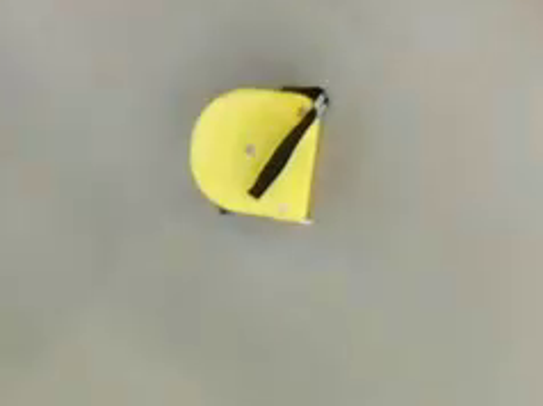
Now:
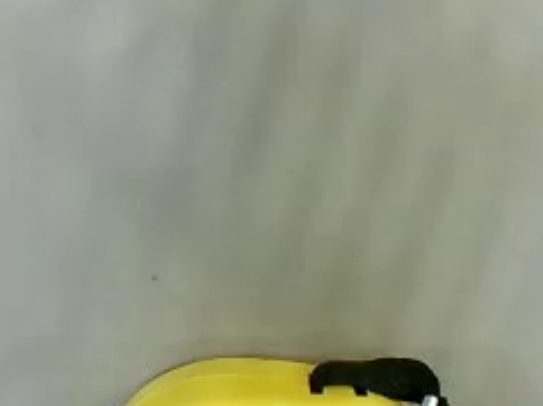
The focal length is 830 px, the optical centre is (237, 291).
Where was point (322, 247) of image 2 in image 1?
[285, 45]
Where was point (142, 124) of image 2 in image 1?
[222, 0]
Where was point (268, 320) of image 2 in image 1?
[265, 73]
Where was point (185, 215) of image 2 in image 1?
[236, 33]
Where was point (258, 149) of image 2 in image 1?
[263, 10]
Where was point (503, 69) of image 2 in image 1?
out of view
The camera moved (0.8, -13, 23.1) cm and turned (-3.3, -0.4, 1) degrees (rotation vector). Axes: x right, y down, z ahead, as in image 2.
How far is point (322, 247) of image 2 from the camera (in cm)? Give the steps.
Match in image 1: (285, 45)
Lens distortion: too large to triangulate
Depth by eye ≈ 13.9 cm
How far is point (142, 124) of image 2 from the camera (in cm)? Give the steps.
Match in image 1: (222, 0)
Lens distortion: too large to triangulate
Depth by eye ≈ 13.4 cm
